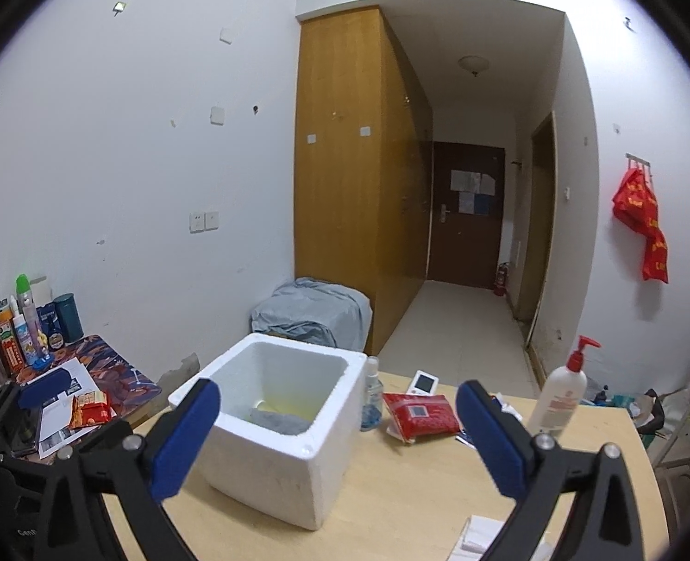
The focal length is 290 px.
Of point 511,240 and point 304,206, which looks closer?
point 304,206

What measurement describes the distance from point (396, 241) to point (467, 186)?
223.4 centimetres

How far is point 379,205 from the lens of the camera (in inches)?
64.12

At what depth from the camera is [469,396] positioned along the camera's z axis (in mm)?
93

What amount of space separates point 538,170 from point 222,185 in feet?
9.135

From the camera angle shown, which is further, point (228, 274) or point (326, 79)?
point (326, 79)

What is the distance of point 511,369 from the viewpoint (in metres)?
1.821

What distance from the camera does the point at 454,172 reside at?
360.8 cm

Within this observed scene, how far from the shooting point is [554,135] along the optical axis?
1.577 meters

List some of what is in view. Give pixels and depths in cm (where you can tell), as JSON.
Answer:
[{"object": "lotion pump bottle", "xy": [560, 393], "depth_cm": 31.2}, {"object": "red packet", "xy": [422, 413], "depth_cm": 38.2}, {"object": "side table", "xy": [114, 377], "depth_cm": 46.6}, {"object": "grey cloth", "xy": [273, 422], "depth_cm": 32.8}, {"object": "small spray bottle", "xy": [370, 397]}]

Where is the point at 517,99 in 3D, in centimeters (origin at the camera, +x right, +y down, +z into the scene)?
(204.7, -219.1, 240.5)

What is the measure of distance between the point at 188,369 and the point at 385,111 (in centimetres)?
181.9

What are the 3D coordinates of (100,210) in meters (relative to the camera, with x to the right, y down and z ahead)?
(-0.858, -0.269, 0.704)

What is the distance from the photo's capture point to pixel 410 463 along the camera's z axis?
13.57 inches

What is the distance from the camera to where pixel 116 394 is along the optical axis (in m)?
0.415

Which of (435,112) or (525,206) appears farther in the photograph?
(435,112)

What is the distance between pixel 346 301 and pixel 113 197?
1.303 meters

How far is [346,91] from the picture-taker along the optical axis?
150.1 cm
